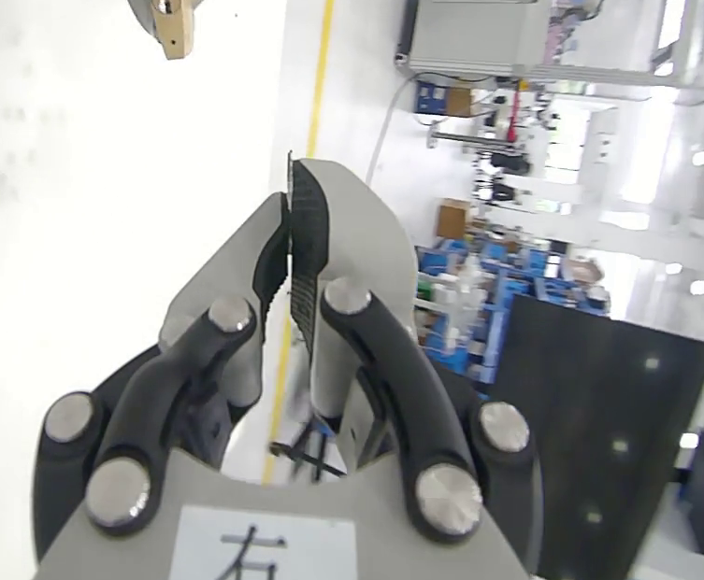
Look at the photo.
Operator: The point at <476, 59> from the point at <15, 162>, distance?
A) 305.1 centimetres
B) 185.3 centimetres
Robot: A
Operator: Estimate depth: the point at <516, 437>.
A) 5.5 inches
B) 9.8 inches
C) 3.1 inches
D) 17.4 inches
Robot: C
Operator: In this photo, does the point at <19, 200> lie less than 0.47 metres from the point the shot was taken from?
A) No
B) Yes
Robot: B
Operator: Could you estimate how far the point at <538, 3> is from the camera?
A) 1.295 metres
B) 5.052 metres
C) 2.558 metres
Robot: C
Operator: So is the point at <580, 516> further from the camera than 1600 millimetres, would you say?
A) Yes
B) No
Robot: A
